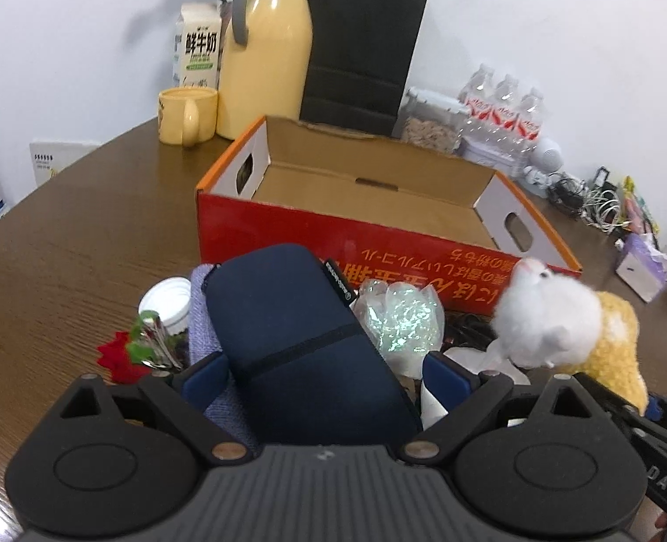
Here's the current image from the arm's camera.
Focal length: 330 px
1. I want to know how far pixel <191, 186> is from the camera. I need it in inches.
The depth is 13.7 in.
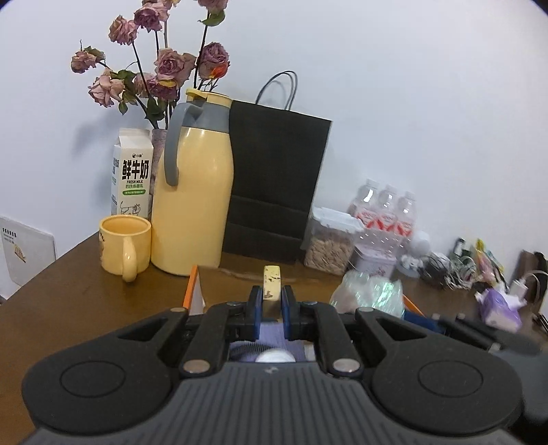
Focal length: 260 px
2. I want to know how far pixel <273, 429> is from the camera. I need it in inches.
The depth is 1.5 in.
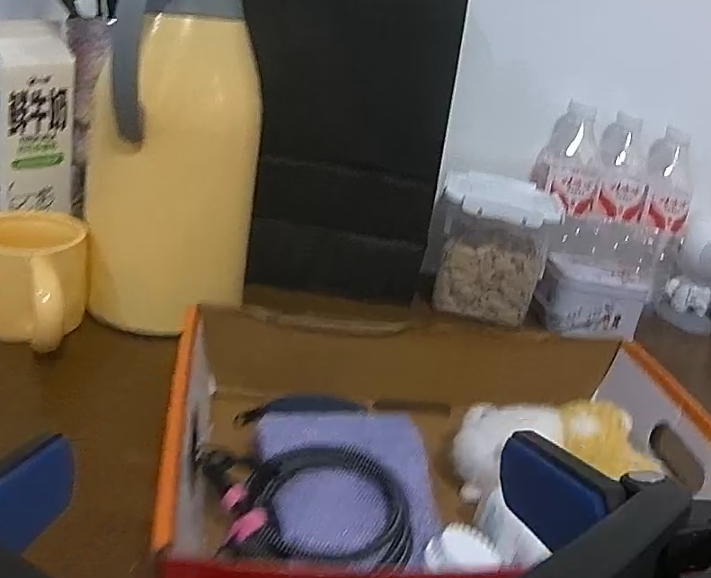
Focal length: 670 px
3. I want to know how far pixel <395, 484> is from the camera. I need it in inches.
The depth is 13.3 in.
